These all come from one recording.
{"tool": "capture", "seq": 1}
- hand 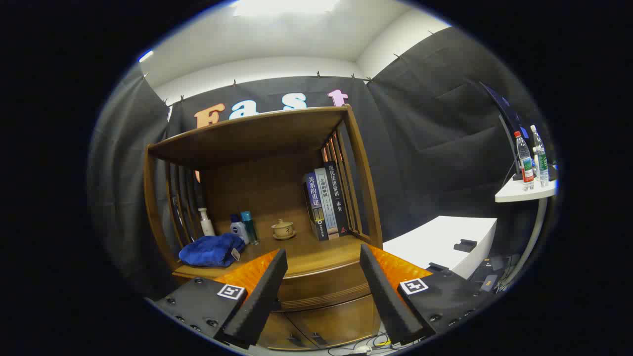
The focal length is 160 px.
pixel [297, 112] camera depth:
14 in
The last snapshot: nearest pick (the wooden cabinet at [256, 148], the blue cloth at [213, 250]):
the blue cloth
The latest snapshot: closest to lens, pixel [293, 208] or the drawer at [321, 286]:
the drawer at [321, 286]
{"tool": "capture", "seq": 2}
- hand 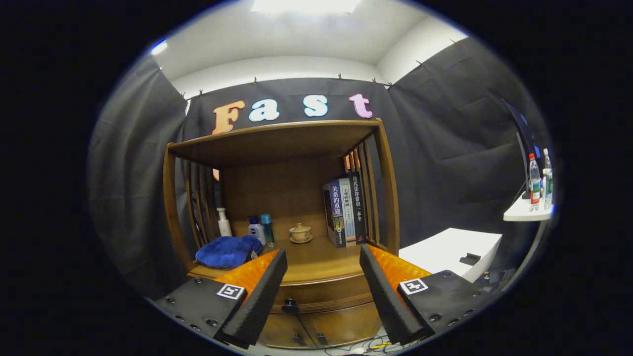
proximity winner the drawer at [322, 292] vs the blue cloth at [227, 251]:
the drawer
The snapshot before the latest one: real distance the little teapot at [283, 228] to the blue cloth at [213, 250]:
12 in
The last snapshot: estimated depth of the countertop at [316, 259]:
17 in
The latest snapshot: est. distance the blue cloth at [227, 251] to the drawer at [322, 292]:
12 in
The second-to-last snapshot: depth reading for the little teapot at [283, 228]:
23 in
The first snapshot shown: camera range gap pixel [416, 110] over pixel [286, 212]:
15 in
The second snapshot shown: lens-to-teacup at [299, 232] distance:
24 in
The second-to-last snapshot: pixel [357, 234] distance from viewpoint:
18 in
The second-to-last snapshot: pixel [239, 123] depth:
13 in
